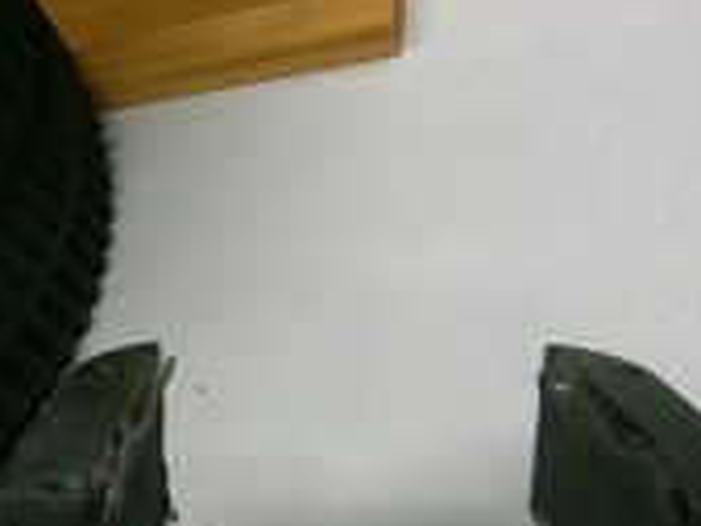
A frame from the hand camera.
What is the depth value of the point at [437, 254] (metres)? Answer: ~0.171 m.
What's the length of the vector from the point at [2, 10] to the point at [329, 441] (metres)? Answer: ~0.124 m.
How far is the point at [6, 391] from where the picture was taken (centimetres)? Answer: ~15.8 cm.
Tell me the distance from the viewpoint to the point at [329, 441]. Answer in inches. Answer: ~5.8 in.
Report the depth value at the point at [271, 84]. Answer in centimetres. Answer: ~22.8 cm.
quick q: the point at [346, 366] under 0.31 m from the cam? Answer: Yes.
